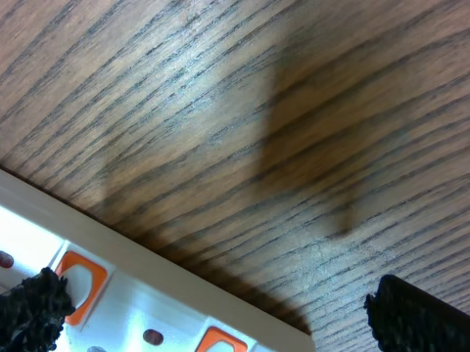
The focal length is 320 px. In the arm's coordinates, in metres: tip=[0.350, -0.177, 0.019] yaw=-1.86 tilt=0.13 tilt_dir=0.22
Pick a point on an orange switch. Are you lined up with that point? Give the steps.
Orange switch: at (216, 335)
Spot straight below the gripper: (228, 244)
Gap right in the image: about -0.002 m
Gap up in the image: about -0.022 m
Image right, in the arm's axes = (cos(yaw), sin(yaw)) = (cos(-1.86), sin(-1.86)) = (-0.285, -0.958)
Image up, in the arm's axes = (-sin(yaw), cos(yaw)) = (0.958, -0.285)
Move = gap right * image right + gap up * image up = -0.002 * (-0.285, -0.958) + (-0.022) * (0.958, -0.285) = (-0.021, 0.008) m
Goal = tip + move = (0.350, -0.177) + (-0.021, 0.008) = (0.329, -0.169) m
Distance to move = sqrt((-0.021)^2 + 0.008^2) = 0.022 m
Lined up (within 0.02 m)? 0.022 >= 0.02, so no
